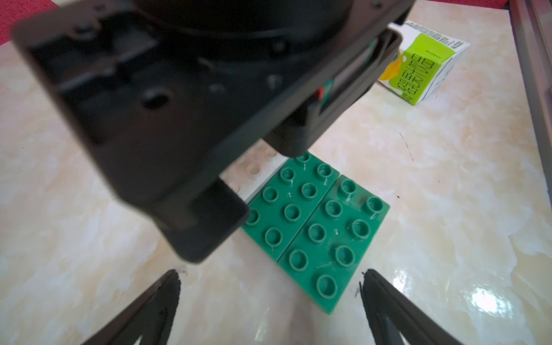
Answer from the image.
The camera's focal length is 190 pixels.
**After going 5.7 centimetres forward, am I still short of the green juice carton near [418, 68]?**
yes

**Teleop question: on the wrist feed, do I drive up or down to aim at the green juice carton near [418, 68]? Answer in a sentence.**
The gripper, to aim squarely at the green juice carton near [418, 68], must move in the image up.

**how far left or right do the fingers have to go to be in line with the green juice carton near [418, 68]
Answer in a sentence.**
Laterally, the green juice carton near [418, 68] lies away from the gripper tips by 13.1 centimetres right.

